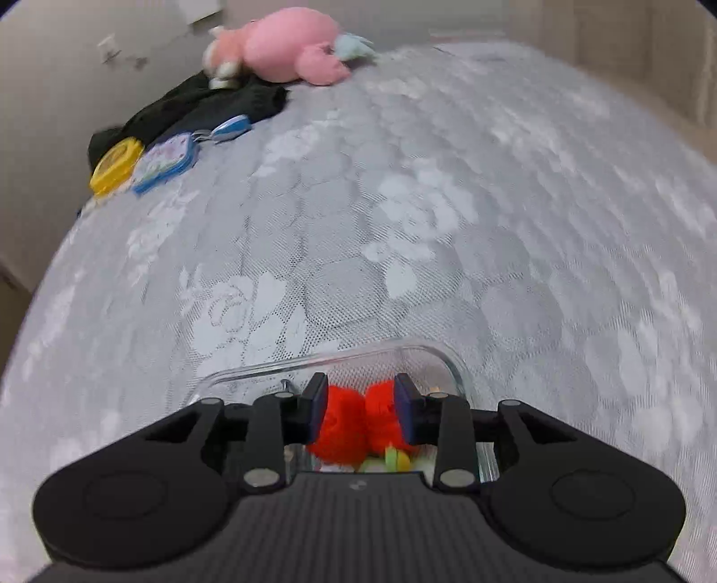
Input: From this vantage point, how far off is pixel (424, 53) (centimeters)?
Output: About 61.1 centimeters.
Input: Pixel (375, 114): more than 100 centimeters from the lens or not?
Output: no
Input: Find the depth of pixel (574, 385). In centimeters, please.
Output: About 19.9 centimeters from the camera.
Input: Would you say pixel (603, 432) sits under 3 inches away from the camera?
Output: no
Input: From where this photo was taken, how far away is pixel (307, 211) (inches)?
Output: 14.4 inches.
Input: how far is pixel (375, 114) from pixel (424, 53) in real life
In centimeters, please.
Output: Roughly 35.0 centimeters in a straight line.
